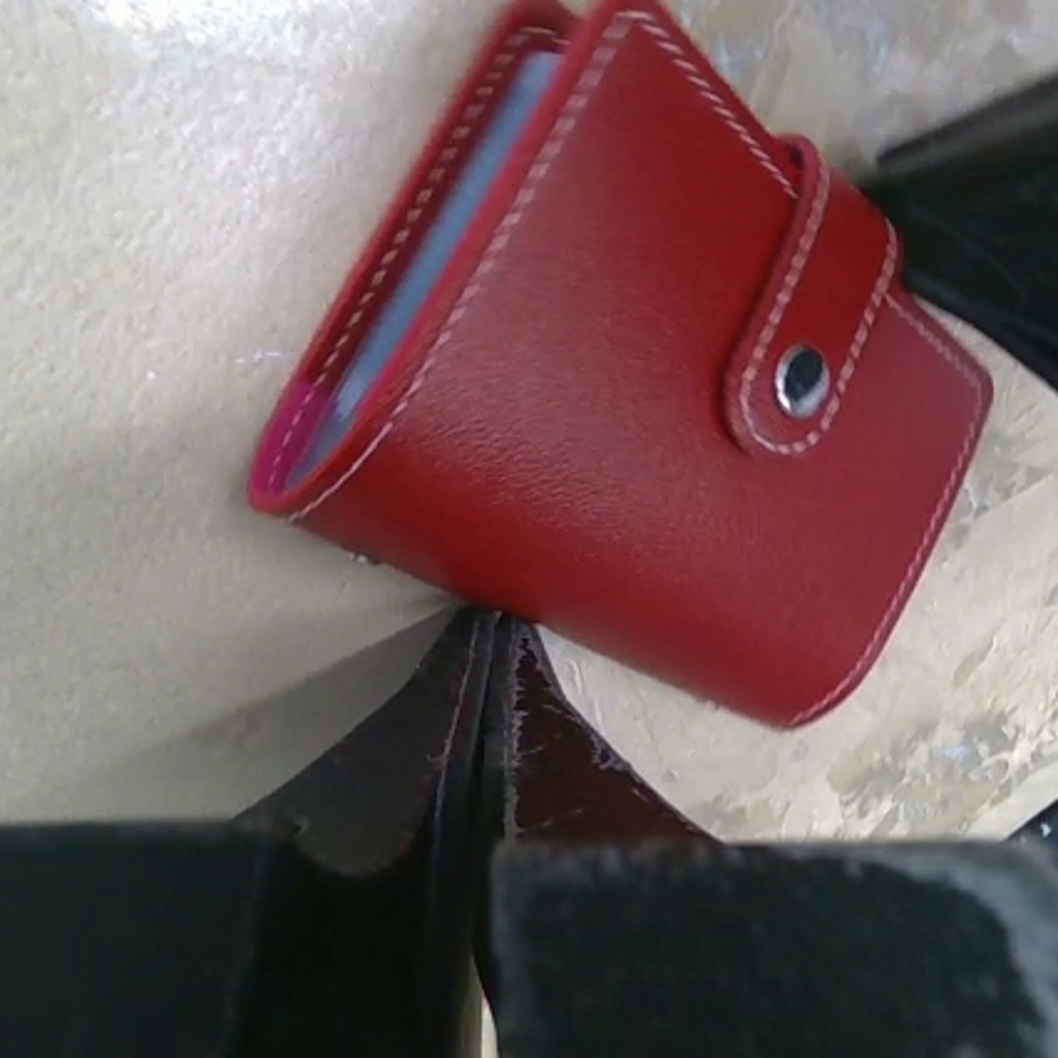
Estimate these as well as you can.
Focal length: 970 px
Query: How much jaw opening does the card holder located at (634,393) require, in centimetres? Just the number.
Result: 7.1
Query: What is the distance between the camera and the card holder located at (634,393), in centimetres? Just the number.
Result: 12.2
